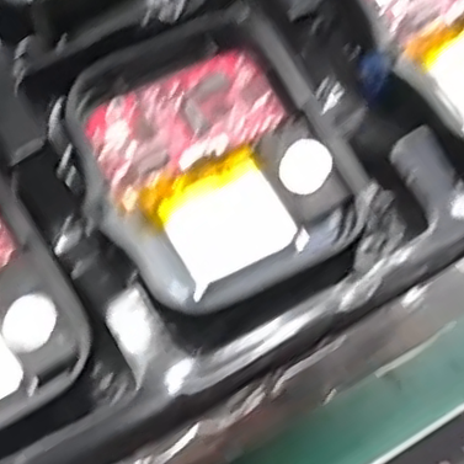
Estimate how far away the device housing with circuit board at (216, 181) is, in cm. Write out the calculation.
Opposite edges: (146, 41), (275, 285)
Real size ≈ 4.3 cm
Size in the image = sqrt((275 - 146)^2 + (285 - 41)^2) = 276 px
Focal length ≈ 740 px
Depth = focal length * real size / size in the image = 740 * 4.3 / 276 = 11.5 cm
